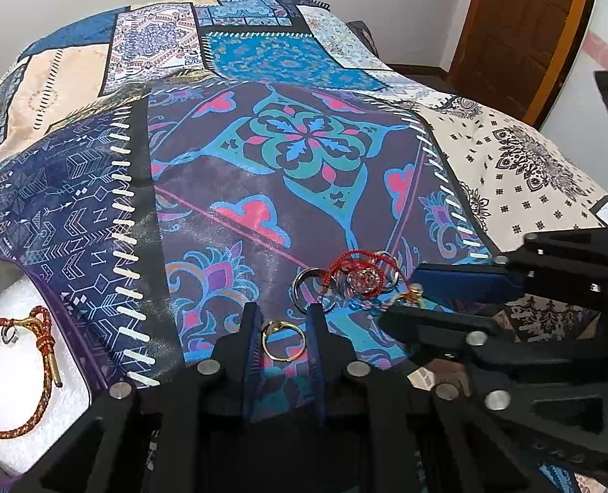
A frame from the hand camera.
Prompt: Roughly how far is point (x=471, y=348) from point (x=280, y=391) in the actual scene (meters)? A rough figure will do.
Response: 0.07 m

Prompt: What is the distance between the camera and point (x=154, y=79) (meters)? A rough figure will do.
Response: 0.33 m

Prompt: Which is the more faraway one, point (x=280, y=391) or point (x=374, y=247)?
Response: point (x=374, y=247)

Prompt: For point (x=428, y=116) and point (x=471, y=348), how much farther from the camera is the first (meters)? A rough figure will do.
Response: 0.12 m

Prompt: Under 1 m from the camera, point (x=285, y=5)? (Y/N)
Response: Y

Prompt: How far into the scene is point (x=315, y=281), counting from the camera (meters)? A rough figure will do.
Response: 0.14 m

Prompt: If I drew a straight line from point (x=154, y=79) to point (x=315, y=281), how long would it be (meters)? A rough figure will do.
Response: 0.39 m

